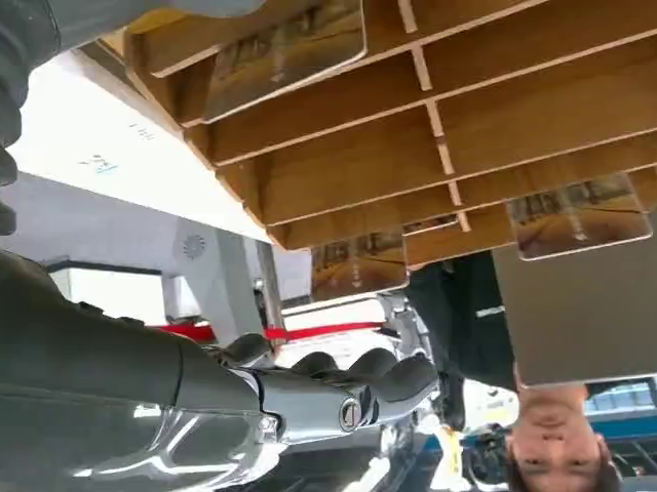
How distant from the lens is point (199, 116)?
0.184m

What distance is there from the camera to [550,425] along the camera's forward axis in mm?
807

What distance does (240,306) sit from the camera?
4.574 ft

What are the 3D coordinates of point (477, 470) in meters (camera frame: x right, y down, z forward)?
(0.642, 0.972, 1.911)

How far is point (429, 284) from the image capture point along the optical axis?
3.193ft

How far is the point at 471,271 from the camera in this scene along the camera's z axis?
3.169 feet

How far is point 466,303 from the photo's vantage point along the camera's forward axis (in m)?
0.979

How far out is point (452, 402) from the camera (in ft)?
6.141

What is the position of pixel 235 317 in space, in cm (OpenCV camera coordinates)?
(-28.8, 22.1, 136.5)

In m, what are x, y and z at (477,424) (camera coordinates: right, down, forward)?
(0.631, 0.760, 1.886)

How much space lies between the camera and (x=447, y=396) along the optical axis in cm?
187.9

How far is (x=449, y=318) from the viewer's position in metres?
0.994
